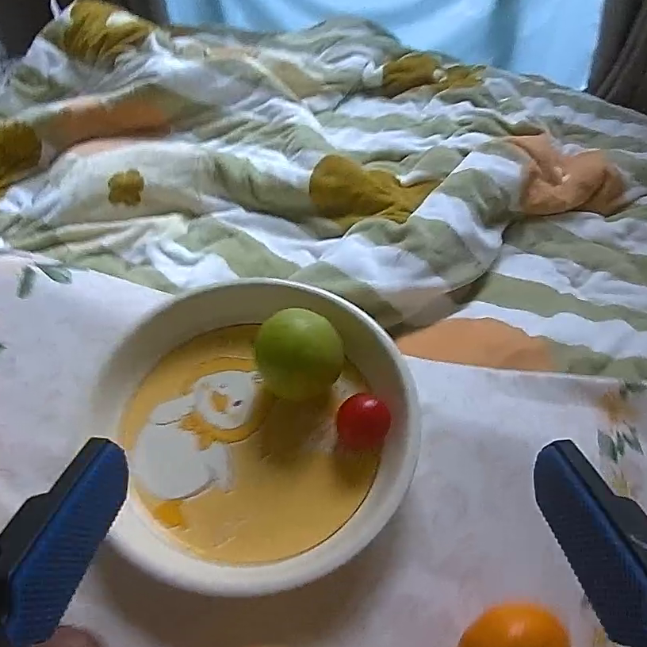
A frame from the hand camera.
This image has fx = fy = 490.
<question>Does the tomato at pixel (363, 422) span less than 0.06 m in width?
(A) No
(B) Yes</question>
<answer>B</answer>
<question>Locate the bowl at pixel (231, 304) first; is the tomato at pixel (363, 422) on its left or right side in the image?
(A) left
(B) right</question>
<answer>B</answer>
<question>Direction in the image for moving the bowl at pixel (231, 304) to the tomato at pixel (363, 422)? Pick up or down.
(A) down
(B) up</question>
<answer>A</answer>
